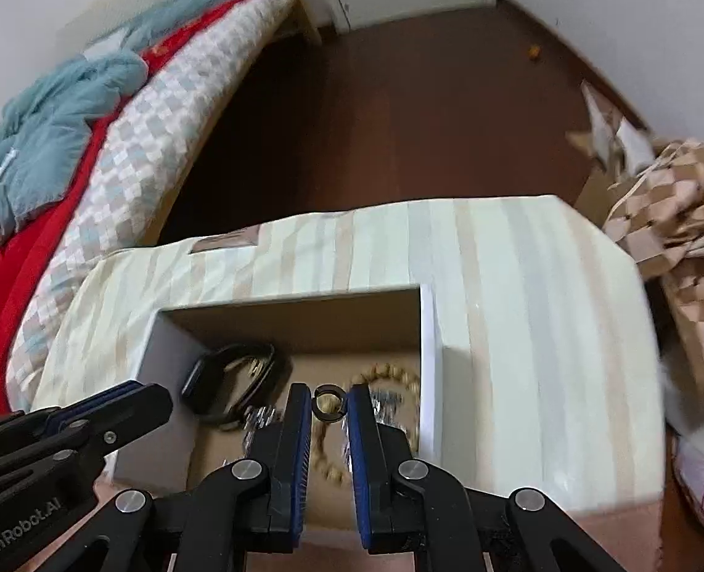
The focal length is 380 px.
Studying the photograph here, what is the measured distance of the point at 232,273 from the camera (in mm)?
321

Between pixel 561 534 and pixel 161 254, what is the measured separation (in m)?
0.421

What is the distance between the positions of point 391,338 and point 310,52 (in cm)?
200.0

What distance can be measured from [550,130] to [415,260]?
960mm

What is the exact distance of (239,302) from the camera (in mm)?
215

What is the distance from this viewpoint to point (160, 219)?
1.900ft

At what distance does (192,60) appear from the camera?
30.31 inches

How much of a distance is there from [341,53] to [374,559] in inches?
76.40

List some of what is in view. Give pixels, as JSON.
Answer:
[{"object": "dark ring", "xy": [330, 402]}]

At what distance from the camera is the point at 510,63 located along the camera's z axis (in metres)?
1.185

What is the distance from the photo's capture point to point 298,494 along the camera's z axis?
7.0 centimetres

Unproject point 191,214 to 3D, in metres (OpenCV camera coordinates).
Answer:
(-0.535, -0.245, 1.181)

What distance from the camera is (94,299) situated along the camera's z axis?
0.373 metres

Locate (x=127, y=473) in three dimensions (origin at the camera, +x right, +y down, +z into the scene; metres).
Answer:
(-0.134, 0.113, 0.179)

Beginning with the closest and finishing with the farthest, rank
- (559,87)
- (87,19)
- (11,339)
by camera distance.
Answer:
(11,339) → (559,87) → (87,19)

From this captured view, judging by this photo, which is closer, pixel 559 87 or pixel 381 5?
pixel 559 87

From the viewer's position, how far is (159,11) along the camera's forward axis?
1397 mm

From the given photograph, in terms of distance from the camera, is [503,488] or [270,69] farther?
[270,69]
